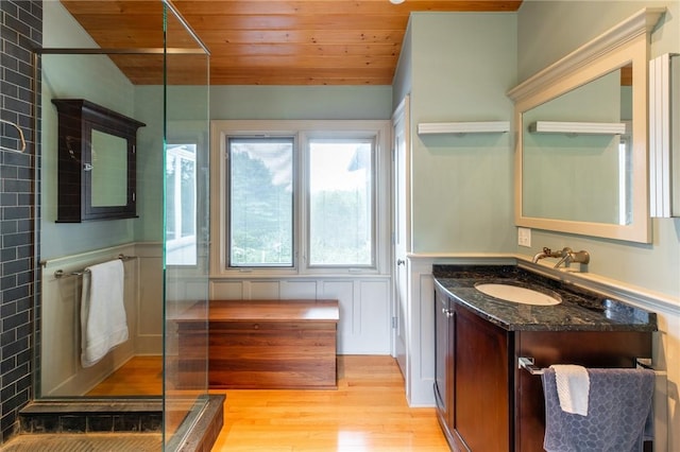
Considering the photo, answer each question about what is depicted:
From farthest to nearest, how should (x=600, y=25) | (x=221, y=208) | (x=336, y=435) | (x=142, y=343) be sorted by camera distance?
(x=221, y=208), (x=142, y=343), (x=336, y=435), (x=600, y=25)

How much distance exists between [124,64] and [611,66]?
292 centimetres

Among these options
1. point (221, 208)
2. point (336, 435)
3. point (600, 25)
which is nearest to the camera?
point (600, 25)

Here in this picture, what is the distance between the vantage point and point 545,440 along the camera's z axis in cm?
120

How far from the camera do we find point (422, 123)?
227cm

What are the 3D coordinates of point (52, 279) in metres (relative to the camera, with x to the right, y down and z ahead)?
(-1.86, 0.35, 2.21)

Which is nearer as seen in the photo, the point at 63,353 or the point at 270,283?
the point at 63,353

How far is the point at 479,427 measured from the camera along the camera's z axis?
5.01ft

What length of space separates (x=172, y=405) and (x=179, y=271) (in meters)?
0.72

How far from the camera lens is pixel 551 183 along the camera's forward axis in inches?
77.4

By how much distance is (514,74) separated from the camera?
2299 mm

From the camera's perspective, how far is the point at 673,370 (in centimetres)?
124

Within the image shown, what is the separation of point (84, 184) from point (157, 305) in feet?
3.22

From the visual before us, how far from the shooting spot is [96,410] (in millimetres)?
2002

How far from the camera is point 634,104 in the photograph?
1.38 metres

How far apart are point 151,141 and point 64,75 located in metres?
0.63

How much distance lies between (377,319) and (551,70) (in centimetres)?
233

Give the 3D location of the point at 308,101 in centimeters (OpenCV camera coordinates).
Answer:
(-29, -116, 318)

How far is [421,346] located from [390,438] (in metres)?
0.60

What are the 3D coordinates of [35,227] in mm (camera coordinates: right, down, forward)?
(-1886, 10, 2115)

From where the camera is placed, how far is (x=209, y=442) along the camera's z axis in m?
1.93

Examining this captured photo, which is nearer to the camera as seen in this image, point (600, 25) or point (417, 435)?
point (600, 25)

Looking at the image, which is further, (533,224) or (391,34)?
(391,34)
